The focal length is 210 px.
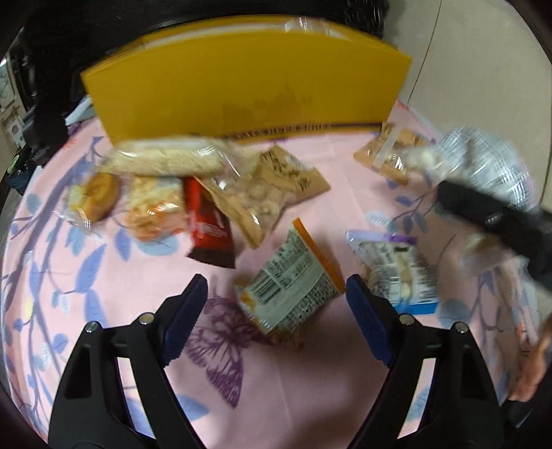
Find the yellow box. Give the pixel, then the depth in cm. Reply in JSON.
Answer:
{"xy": [242, 93], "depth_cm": 15.5}

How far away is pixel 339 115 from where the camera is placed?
0.205 metres

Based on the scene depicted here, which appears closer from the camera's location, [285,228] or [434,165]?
[434,165]

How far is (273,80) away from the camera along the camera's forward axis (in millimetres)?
152

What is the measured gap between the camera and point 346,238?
0.515ft

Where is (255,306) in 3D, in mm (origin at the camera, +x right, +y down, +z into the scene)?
(-11, 48, 110)

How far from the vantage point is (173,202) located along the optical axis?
0.435 feet

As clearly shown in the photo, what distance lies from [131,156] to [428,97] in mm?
483

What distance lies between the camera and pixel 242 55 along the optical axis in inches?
4.89

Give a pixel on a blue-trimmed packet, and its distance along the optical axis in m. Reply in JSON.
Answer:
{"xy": [397, 273], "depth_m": 0.118}

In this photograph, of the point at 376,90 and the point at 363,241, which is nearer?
the point at 363,241

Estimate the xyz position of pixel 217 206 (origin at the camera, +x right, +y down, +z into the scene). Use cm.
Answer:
(-3.7, -0.9, 13.4)

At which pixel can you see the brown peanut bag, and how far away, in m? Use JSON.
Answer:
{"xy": [273, 193], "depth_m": 0.150}

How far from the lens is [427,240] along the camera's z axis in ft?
0.525

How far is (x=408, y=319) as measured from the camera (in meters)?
0.068

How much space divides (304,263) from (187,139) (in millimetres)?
114

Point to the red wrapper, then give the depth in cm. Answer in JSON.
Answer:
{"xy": [207, 225], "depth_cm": 13.0}

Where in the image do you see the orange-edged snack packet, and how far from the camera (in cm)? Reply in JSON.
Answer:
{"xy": [293, 287], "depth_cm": 11.1}

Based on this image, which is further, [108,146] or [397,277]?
[108,146]

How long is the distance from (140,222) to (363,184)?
0.631ft

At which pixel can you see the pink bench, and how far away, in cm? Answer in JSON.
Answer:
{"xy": [311, 397], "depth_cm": 9.5}

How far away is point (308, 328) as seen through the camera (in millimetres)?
121

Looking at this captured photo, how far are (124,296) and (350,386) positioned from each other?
169 mm
